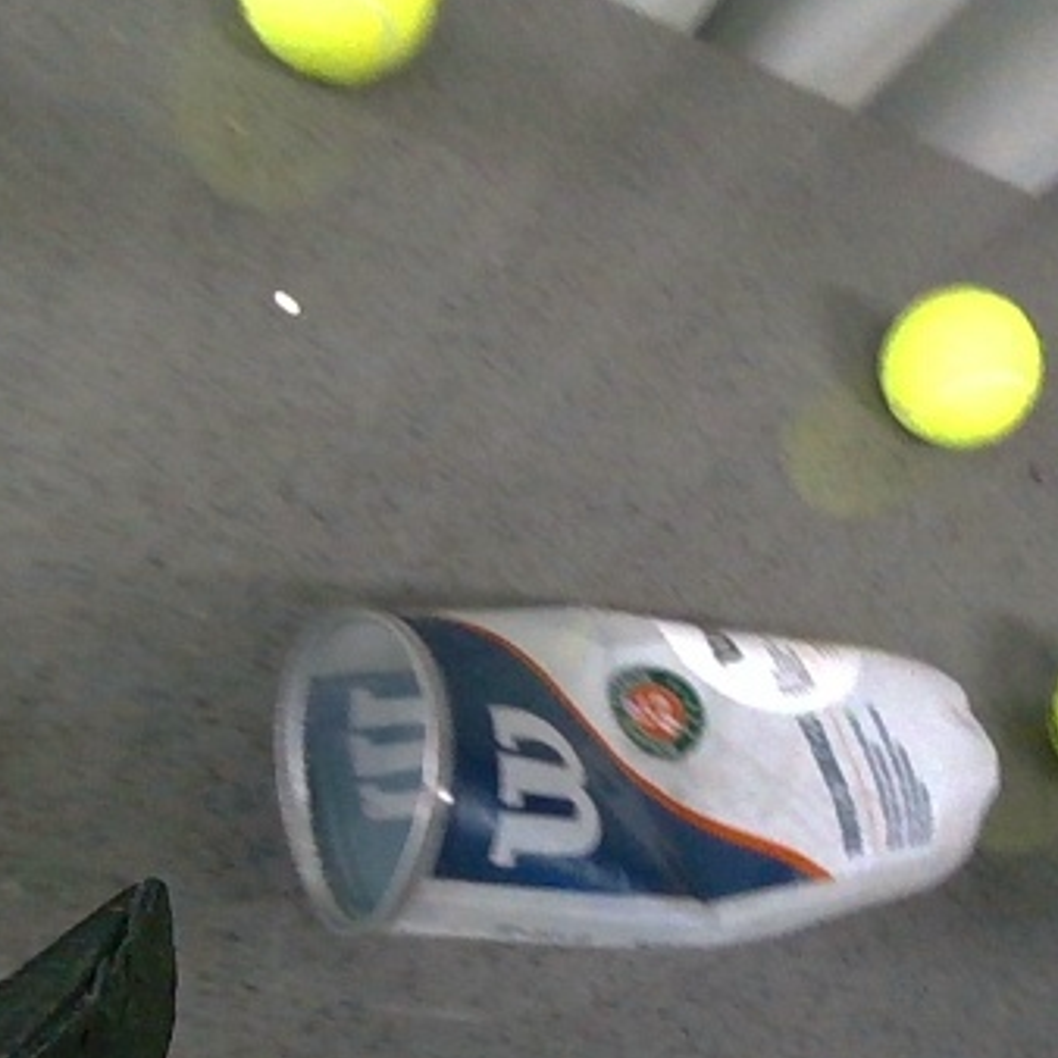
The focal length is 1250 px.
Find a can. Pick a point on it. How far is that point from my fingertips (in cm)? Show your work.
Where the fingertips would meet: at (668, 939), depth ≈ 10.2 cm
Can: at (555, 774), depth ≈ 27.9 cm
Forward = object depth - fingertip depth = 27.9 - 10.2 = 17.7 cm
Right of the fingertips ≈ -1.0 cm
Down from the fingertips ≈ 0.1 cm
Straight-line distance = sqrt(forward^2 + right^2 + down^2) = sqrt(17.7^2 + (-1.0)^2 + 0.1^2) = 17.7 cm
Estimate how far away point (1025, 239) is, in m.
0.71
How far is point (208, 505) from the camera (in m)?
0.34
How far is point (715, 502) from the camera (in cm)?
46.2
